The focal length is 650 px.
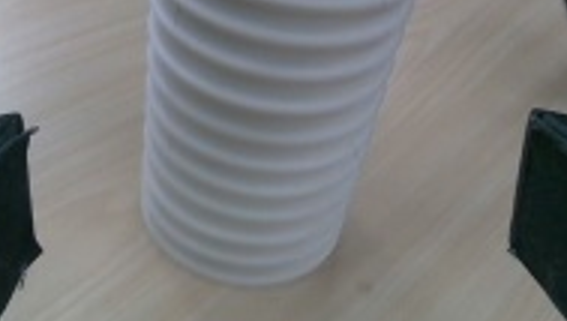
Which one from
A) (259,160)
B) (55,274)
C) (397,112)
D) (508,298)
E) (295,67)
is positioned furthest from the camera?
(397,112)

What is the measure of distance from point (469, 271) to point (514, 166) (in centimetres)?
8.3

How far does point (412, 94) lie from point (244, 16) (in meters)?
0.219

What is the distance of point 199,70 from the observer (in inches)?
7.96

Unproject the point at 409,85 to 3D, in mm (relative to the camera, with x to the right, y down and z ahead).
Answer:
(73, -45, 392)

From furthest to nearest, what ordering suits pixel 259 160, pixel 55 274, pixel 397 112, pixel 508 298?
pixel 397 112 > pixel 508 298 > pixel 55 274 > pixel 259 160

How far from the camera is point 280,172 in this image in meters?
0.223

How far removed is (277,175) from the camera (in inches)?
8.84

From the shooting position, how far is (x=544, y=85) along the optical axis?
0.416 meters

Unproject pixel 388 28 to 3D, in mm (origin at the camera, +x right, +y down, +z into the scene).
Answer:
(31, -40, 199)

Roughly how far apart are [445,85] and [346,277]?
0.167 metres

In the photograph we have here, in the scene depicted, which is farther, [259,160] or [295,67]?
[259,160]

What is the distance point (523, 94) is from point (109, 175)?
0.252 meters

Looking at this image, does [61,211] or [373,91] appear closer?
[373,91]

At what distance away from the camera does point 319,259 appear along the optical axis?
278 millimetres

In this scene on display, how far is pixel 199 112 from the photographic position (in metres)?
0.212

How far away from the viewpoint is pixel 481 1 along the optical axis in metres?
0.489

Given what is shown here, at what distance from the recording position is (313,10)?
0.179 meters

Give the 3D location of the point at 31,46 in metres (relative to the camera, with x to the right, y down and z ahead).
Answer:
(-0.145, -0.065, 0.357)

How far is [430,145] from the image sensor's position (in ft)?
1.156

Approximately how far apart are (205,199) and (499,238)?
0.148m

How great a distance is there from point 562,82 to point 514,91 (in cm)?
3.9

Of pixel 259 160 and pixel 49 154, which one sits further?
pixel 49 154
